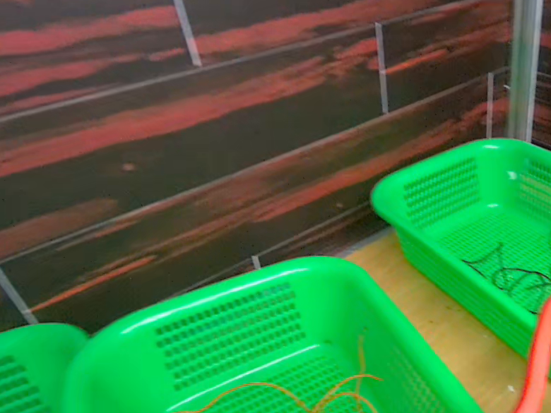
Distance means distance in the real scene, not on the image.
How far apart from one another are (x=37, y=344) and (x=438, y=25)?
57.2 cm

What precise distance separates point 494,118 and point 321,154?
34.0 cm

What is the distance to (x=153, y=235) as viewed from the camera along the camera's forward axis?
0.579 m

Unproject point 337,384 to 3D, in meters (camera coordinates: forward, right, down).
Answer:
(0.472, 0.061, 0.168)

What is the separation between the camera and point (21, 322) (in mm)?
553

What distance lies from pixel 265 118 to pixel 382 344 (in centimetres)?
28.5

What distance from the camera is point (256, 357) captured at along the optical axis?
1.664 feet

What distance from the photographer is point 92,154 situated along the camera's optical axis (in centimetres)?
52.7

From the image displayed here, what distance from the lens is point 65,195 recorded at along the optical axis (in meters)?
0.531

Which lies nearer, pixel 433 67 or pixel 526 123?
pixel 433 67

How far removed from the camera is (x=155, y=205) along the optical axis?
22.44 inches

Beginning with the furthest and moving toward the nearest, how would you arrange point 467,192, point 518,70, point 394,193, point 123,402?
point 518,70 → point 467,192 → point 394,193 → point 123,402

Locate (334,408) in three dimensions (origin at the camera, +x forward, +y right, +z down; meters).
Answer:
(0.451, 0.056, 0.183)

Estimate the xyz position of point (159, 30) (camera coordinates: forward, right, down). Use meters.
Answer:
(0.513, -0.095, -0.149)

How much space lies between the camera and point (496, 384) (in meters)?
0.429

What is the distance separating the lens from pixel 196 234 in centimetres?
60.0

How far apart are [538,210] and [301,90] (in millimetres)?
357

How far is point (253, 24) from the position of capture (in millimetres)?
545

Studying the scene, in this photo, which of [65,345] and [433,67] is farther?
[433,67]

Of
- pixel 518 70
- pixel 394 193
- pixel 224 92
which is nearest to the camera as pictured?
pixel 224 92

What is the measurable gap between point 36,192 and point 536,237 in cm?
56.4

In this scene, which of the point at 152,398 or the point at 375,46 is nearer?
the point at 152,398

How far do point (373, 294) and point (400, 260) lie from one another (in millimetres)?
207
